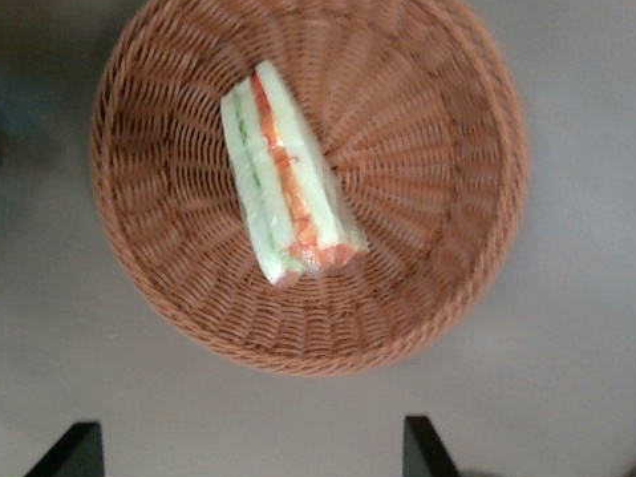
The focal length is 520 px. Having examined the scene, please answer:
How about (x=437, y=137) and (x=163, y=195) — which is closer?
(x=437, y=137)

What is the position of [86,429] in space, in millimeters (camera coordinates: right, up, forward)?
(-60, -50, 134)

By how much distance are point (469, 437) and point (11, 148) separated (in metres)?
0.457

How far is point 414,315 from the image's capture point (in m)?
0.382

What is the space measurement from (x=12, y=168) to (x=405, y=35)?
325 millimetres

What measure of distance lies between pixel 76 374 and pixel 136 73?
28.4 cm

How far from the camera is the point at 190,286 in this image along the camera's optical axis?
401 mm

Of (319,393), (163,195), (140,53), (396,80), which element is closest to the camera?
(140,53)

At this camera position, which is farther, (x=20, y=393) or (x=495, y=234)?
(x=20, y=393)

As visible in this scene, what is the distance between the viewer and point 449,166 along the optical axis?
379 mm

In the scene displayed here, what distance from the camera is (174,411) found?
0.475 m

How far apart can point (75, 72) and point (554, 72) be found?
352 mm

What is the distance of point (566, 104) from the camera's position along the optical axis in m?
0.366

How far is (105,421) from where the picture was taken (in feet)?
1.595

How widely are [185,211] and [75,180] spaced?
3.77 inches

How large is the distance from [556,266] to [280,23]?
278mm

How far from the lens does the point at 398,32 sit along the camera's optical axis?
34.6 centimetres

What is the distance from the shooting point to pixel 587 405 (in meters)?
0.432

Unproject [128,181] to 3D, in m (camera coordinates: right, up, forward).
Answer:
(-0.137, 0.041, 0.376)

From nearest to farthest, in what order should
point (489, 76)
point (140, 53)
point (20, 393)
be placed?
point (489, 76) → point (140, 53) → point (20, 393)

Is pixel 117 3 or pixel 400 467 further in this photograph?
pixel 400 467

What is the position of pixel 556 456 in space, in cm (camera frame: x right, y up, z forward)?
(21.3, -19.4, 44.9)

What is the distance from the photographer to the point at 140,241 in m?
0.384
